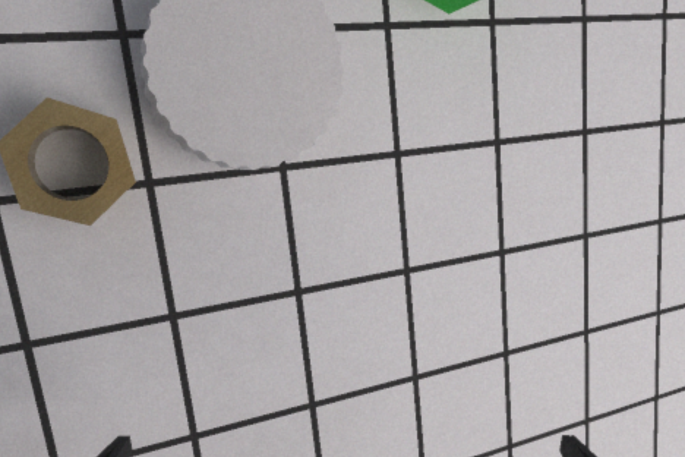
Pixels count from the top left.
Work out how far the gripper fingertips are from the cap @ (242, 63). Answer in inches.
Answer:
3.8 in
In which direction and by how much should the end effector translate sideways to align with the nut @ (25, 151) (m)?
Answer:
Left 0.071 m
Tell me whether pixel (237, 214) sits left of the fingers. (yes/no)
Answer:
Yes
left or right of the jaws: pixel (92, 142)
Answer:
Left
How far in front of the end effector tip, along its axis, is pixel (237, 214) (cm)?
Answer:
4.4 cm
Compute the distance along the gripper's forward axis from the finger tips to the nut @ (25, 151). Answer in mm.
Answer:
17 mm
